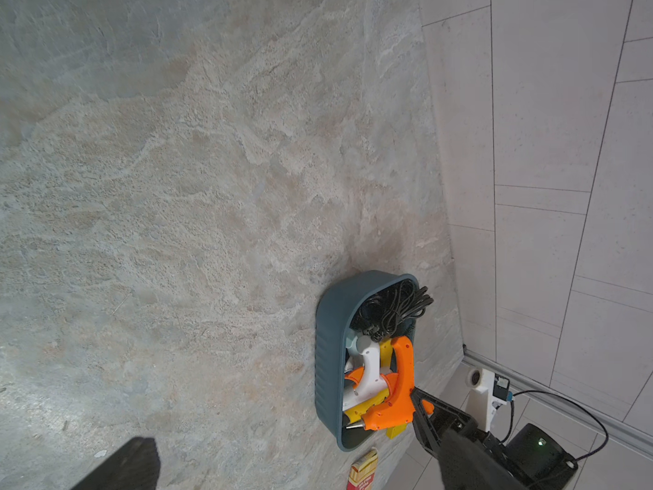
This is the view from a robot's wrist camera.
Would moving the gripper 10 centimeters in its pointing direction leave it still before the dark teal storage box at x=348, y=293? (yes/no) yes
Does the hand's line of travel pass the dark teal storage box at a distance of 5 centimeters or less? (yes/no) no
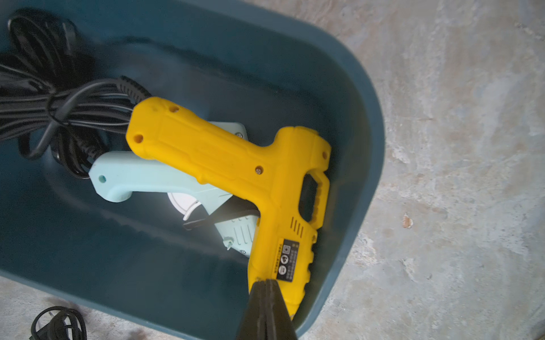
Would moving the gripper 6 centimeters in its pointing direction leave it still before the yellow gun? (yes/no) no
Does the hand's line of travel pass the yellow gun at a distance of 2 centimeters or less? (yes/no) no
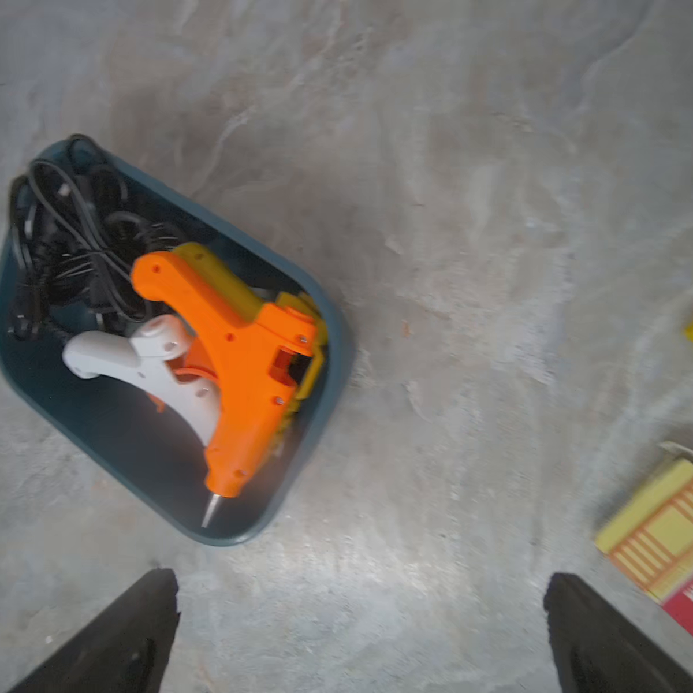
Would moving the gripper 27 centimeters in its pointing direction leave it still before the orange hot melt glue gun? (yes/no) no
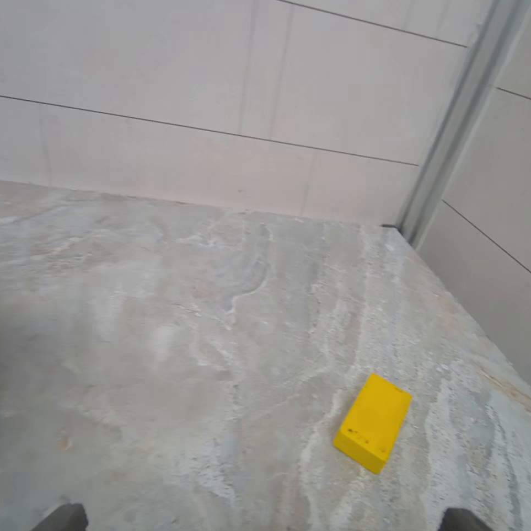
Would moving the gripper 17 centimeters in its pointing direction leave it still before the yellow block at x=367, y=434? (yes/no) no
